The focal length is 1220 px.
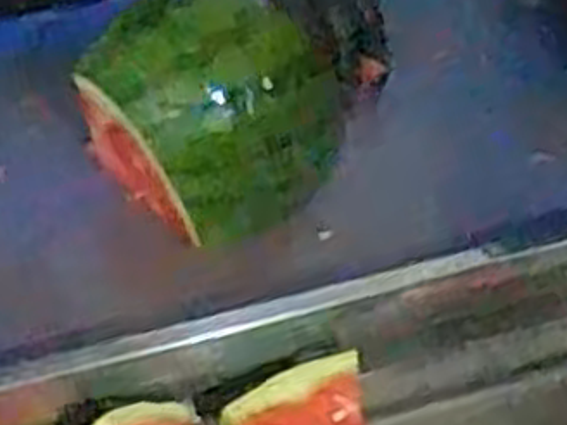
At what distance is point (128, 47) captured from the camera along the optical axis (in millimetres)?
610

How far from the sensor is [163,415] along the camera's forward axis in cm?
55.7

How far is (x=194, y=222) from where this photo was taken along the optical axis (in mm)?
642

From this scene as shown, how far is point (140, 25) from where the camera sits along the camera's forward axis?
61.9 centimetres

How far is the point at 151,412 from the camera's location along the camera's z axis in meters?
0.557

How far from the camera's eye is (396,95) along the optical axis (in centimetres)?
76.7

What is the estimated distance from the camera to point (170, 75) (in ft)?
1.991

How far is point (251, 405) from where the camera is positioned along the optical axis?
567mm
